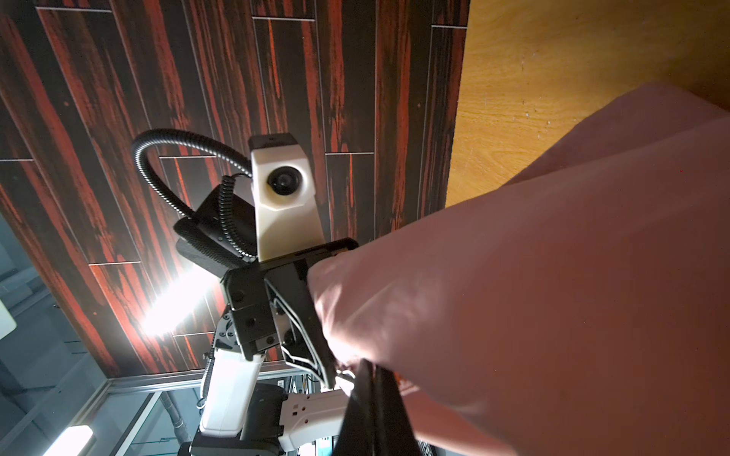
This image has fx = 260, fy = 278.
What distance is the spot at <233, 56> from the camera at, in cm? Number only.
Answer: 47.7
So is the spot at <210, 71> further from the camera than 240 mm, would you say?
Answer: Yes
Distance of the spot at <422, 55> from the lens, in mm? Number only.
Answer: 521
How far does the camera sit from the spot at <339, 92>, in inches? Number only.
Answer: 20.7
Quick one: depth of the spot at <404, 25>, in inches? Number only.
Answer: 19.5
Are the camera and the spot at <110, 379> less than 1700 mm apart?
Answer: Yes
